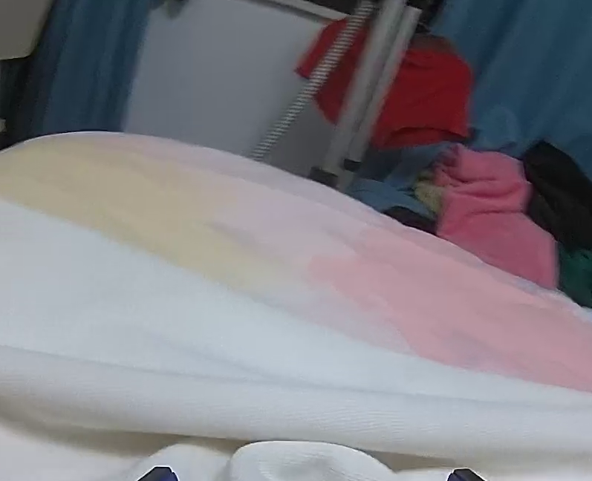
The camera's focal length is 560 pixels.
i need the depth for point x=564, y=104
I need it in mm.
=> 1478 mm
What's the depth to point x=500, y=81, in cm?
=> 147.9 cm
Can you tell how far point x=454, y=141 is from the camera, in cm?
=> 128.0 cm
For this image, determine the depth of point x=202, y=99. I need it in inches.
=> 67.8 in
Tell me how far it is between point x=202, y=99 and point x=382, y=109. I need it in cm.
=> 67.5 cm
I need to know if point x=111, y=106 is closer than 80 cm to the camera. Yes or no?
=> No
